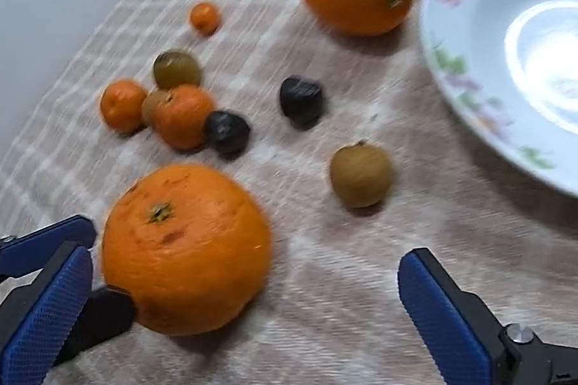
- Suppose the small brown fruit @ (360, 170) got nudged directly toward the large orange @ (187, 239). Would it move to the left or right in the image?
- left
- Suppose a half-photo thumbnail must exclude the part of the white floral plate @ (562, 15). Which half, left or right, should it show?
- left
- Which would be the incorrect pick if the instruction was 'take the one on the left in this view', the large orange @ (187, 239) or the small brown fruit @ (360, 170)?
- the small brown fruit
